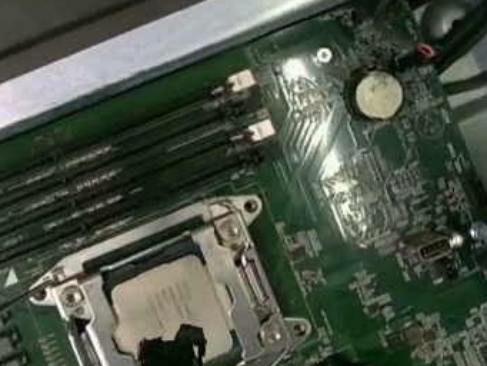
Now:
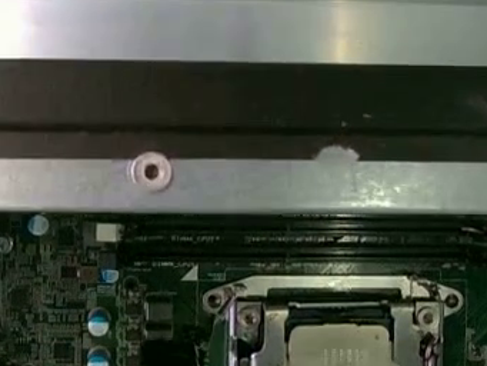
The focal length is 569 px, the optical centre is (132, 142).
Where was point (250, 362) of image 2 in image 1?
[88, 334]
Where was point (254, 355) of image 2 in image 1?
[88, 326]
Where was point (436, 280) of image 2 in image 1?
[229, 194]
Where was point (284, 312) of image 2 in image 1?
[98, 278]
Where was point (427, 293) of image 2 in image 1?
[225, 209]
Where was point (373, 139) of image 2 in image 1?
moved
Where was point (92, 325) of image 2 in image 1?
out of view
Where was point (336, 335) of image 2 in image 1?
[153, 280]
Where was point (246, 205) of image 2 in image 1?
moved
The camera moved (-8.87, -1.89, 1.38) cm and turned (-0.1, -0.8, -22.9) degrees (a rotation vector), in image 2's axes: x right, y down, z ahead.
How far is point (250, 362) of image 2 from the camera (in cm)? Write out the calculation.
Same point in image 1: (88, 334)
Lens distortion: small
With the camera's turn undone = (88, 334) rotated by (0.1, 0.8, 22.9) degrees = (25, 302)
Shift in x = 25 - 250 = -225 px
Pixels from centre = 25 - 132 = -107 px
Depth = (focal length * move right - pixels from centre * move ahead) / shift = (569 * (-8.87) - (-107) * 1.38) / (-225) = (-5047.03 - (-147.66)) / (-225) = -4899.37 / (-225) = 21.8 cm
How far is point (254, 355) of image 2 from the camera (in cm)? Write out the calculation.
Same point in image 1: (88, 326)
Lens distortion: small
With the camera's turn undone = (88, 326) rotated by (0.1, 0.8, 22.9) degrees = (28, 295)
Shift in x = 28 - 254 = -226 px
Pixels from centre = 28 - 132 = -104 px
Depth = (focal length * move right - pixels from centre * move ahead) / shift = (569 * (-8.87) - (-104) * 1.38) / (-226) = (-5047.03 - (-143.52)) / (-226) = -4903.51 / (-226) = 21.7 cm
